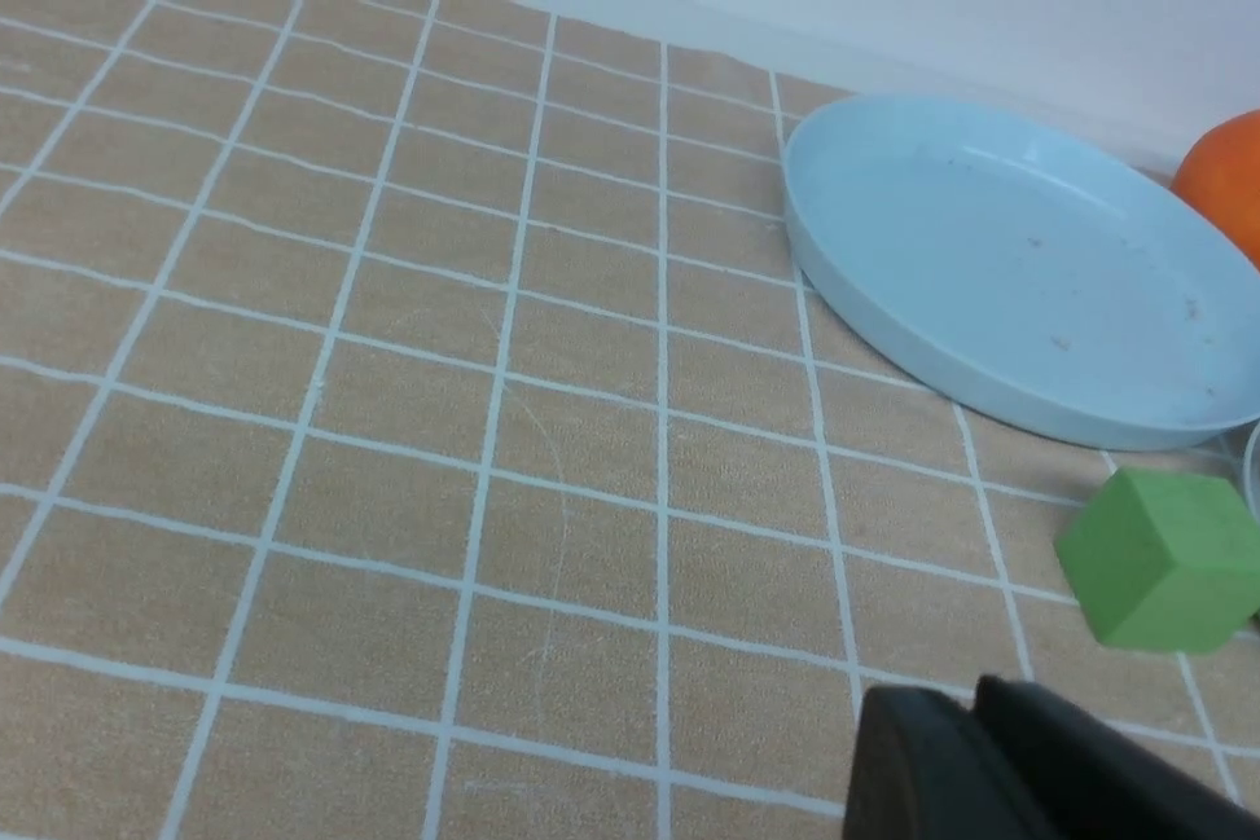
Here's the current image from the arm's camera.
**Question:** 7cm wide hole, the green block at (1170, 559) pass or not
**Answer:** yes

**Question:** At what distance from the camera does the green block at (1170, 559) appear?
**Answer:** The green block at (1170, 559) has a depth from the camera of 29.1cm.

